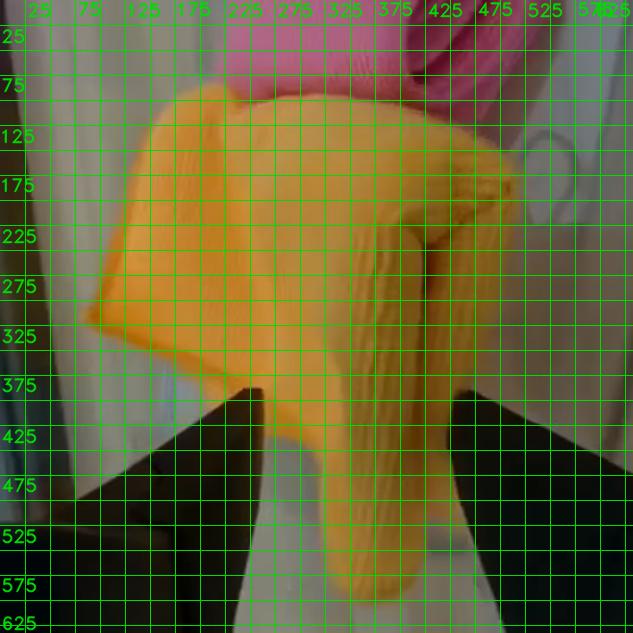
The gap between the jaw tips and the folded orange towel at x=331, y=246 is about 4 centimetres.
